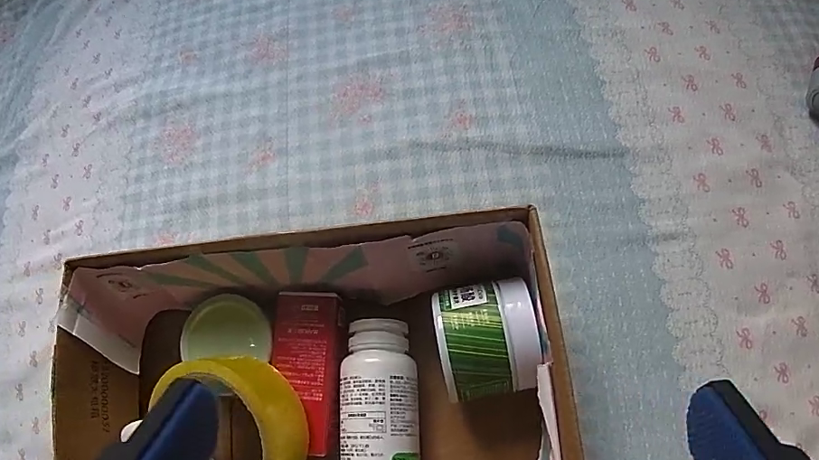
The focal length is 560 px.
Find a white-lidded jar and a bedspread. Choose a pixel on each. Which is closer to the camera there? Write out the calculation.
White-lidded jar: at (381, 456), depth ≈ 30.0 cm
Bedspread: at (591, 36), depth ≈ 44.2 cm
Comparison: 30.0 < 44.2
Closer to the camera: white-lidded jar
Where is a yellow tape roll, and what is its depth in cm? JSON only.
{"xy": [259, 387], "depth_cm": 28.8}
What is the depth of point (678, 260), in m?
0.371
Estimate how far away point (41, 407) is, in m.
0.367
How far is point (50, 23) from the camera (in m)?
0.541
